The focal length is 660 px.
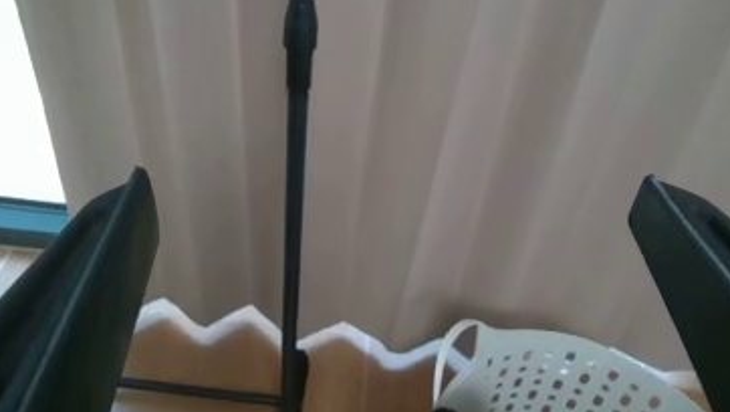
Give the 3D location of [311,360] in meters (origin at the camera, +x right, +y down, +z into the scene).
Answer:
(-0.111, 0.328, 1.384)

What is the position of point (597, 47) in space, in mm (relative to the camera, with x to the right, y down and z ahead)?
(327, -221, 933)

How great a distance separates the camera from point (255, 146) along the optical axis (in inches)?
44.31

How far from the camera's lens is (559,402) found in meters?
1.149

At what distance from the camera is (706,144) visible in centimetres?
103.7

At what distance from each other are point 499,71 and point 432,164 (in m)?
0.185

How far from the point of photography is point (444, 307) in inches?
52.78

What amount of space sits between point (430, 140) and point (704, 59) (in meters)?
0.404

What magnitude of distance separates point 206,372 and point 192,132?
0.532 m

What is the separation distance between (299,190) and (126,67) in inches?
16.61

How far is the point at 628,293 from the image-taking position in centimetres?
128.1

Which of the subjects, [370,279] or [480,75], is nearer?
[480,75]

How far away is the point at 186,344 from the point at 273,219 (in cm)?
37.2

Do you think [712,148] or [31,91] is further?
[31,91]

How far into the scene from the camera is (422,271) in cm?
124.3

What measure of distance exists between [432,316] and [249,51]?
660 mm

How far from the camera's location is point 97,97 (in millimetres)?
1051

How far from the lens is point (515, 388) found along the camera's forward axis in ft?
3.684

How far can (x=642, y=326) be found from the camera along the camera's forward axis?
1.346 m

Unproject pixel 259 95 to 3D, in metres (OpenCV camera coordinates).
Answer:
(-0.167, -0.175, 1.052)

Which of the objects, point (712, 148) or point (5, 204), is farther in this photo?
point (5, 204)

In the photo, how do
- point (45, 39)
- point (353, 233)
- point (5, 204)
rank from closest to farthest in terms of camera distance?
point (45, 39) → point (353, 233) → point (5, 204)

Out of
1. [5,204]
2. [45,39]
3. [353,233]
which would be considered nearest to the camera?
[45,39]
